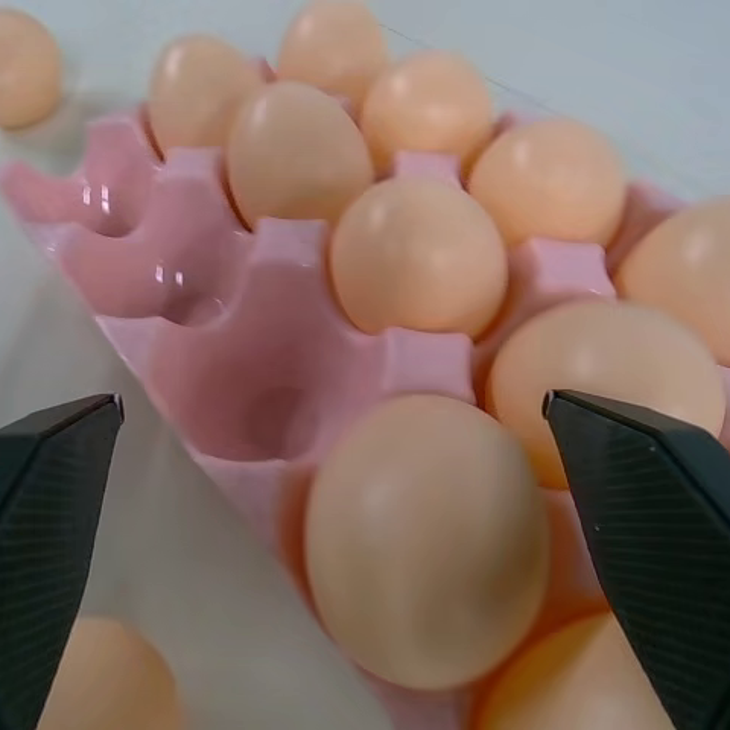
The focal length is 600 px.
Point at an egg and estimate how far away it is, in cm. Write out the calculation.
Location: (425, 536)
Opposite edges: (427, 396), (427, 689)
Span in pixels = 689 − 396 = 293 px
Physical span ≈ 4.6 cm
Distance = focal length × physical span / span in pixels = 600 × 4.6 / 293 = 9.4 cm
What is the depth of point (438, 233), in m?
0.124
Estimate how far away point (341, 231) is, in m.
0.136
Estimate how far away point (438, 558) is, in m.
0.088
